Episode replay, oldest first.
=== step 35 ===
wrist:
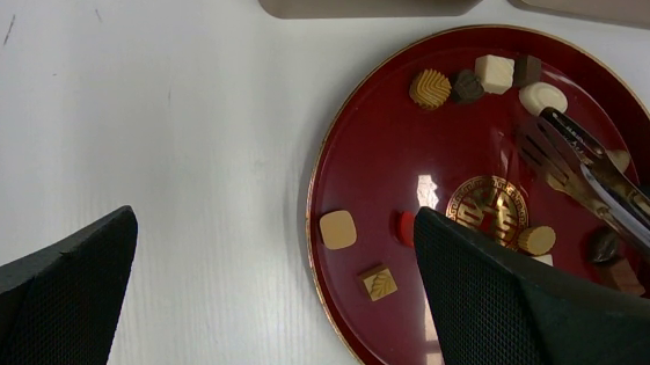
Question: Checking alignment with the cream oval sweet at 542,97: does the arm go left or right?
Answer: right

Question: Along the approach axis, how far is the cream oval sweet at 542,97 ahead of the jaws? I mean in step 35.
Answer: 0.189 m

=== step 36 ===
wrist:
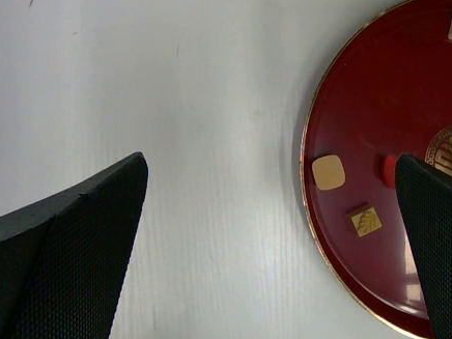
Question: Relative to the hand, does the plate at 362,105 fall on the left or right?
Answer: right

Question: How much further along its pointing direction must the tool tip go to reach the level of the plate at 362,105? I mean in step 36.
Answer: 0.152 m

